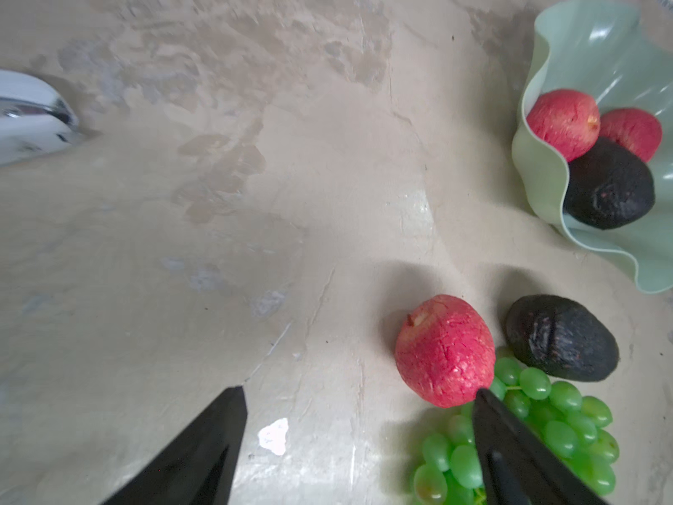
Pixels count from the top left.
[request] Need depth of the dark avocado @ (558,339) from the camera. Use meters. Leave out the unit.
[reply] 0.183
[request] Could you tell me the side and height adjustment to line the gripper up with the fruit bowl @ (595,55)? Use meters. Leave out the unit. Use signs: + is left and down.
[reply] [-0.226, -0.116]
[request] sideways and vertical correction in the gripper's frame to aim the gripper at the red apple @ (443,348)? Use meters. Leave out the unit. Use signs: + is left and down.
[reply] [-0.047, 0.025]
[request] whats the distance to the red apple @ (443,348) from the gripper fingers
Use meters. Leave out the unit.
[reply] 0.072
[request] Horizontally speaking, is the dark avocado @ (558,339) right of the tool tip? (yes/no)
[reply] yes
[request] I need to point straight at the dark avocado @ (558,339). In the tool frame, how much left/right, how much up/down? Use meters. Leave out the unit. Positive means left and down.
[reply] [-0.133, 0.046]
